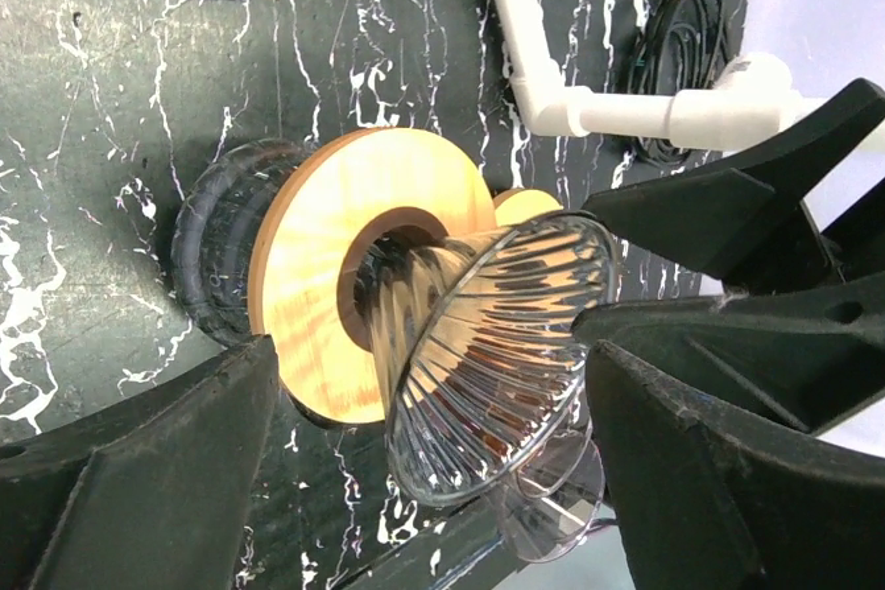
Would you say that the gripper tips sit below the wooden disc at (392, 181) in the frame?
Yes.
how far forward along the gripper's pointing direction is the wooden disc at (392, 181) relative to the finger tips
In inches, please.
Only counting the approach direction, the wooden disc at (392, 181) is forward of the fingertip plane by 3.3 in.
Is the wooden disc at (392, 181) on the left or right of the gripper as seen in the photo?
Relative to the end effector, the wooden disc at (392, 181) falls on the left.
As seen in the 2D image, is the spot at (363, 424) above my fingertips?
No.
